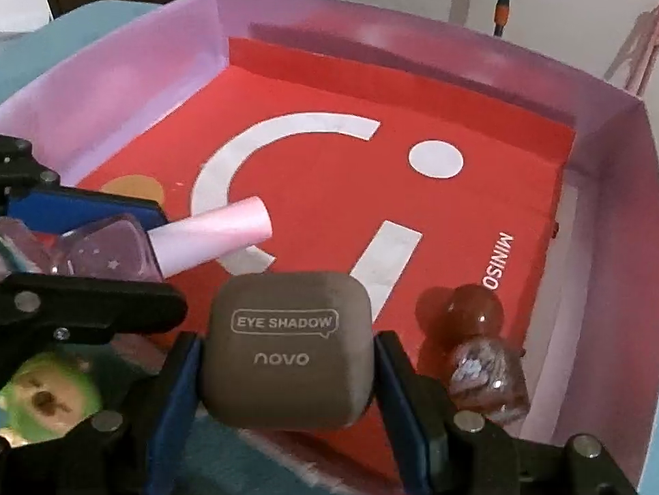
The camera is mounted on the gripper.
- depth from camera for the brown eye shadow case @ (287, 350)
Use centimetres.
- 10.7cm.
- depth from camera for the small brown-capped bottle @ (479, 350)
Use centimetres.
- 13.0cm.
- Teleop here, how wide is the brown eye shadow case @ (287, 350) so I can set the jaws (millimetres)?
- 46mm.
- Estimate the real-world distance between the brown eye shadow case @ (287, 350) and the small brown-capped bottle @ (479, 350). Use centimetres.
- 7.1cm.
